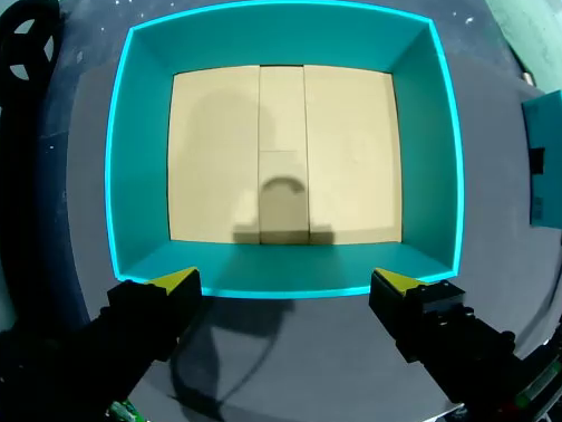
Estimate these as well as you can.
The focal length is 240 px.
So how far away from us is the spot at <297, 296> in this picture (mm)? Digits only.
202
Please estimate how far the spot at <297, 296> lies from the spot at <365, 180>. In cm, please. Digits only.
20.1
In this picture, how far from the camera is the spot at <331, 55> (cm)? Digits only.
27.3
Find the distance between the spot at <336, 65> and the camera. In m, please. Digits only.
0.297
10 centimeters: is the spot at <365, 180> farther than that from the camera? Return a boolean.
true
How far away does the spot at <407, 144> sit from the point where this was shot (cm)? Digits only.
29.1
